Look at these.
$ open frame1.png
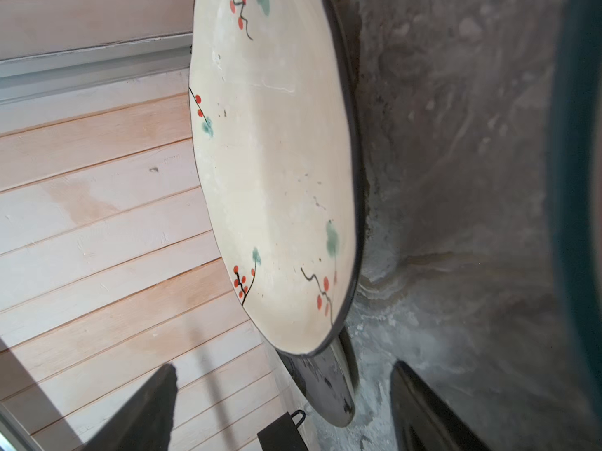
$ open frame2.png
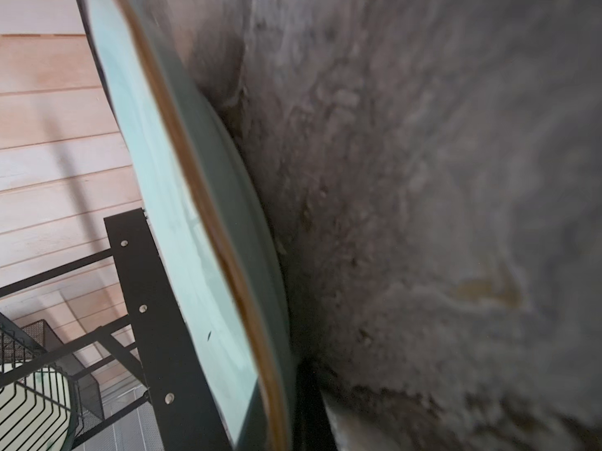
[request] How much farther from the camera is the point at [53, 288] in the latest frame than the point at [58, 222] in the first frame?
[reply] 0.224 meters
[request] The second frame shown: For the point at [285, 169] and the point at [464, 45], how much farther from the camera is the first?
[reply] approximately 0.037 meters
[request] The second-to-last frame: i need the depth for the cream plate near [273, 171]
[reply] approximately 0.152 meters
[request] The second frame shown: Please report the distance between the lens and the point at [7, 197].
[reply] approximately 0.422 meters
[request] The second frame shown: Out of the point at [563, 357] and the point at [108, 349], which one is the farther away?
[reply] the point at [108, 349]
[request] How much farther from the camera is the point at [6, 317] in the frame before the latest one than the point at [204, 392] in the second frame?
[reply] 0.073 meters
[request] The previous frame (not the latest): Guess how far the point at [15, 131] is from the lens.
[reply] approximately 0.294 meters
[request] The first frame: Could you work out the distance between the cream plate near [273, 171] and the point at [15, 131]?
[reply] approximately 0.354 meters
